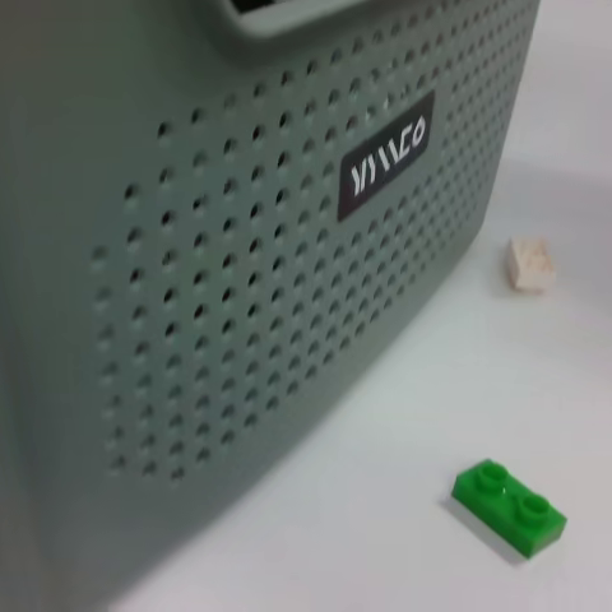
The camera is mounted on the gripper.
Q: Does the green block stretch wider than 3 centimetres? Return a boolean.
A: False
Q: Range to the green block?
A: 24.6 centimetres.
